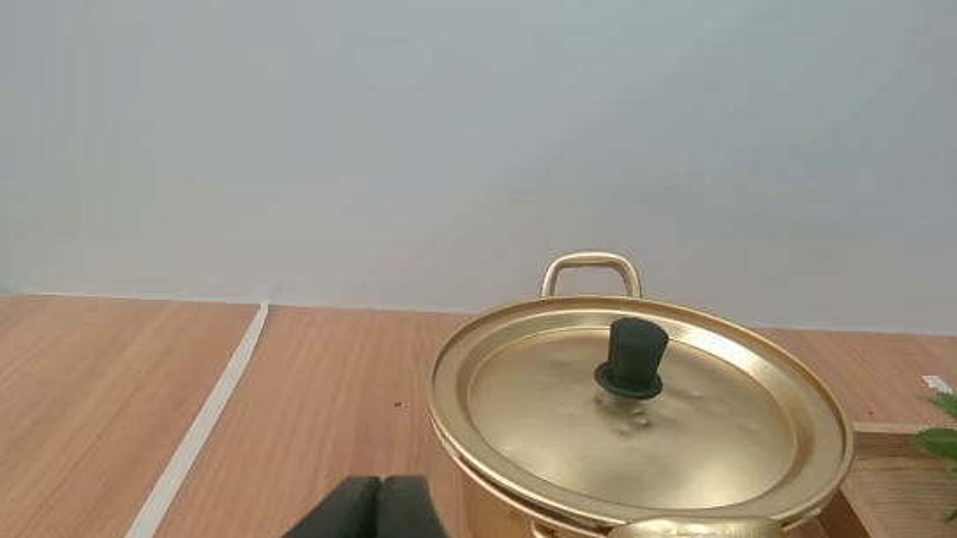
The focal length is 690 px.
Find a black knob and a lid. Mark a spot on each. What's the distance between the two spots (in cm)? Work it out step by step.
Black knob: at (637, 341), depth ≈ 27.0 cm
Lid: at (610, 408), depth ≈ 26.9 cm
Offset across the image ≈ 2.8 cm
Depth offset = 27.0 - 26.9 = 0.1 cm
Straight-line distance = √(offset across the image² + depth offset²) = √(2.8² + 0.1²) = 2.8 cm
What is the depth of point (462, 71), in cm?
41.6
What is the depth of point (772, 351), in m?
0.317
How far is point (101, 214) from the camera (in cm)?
47.1
